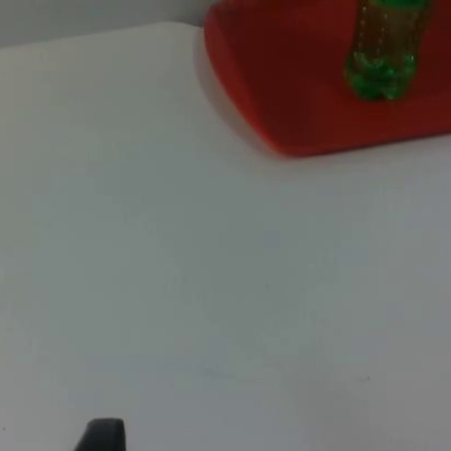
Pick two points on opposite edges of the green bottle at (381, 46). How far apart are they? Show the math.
Real size: about 5.7 cm
Opposite edges: (353, 41), (417, 53)
Size in the image = sqrt((417 - 353)^2 + (53 - 41)^2) = 65 px
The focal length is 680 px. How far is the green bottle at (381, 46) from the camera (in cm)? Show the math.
Distance from the camera = focal length * real size / size in the image = 680 * 5.7 / 65 = 59.6 cm
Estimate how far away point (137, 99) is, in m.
0.668
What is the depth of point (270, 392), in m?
0.454
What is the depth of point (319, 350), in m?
0.473
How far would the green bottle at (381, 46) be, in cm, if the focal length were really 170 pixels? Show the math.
Distance from the camera = focal length * real size / size in the image = 170 * 5.7 / 65 = 14.9 cm
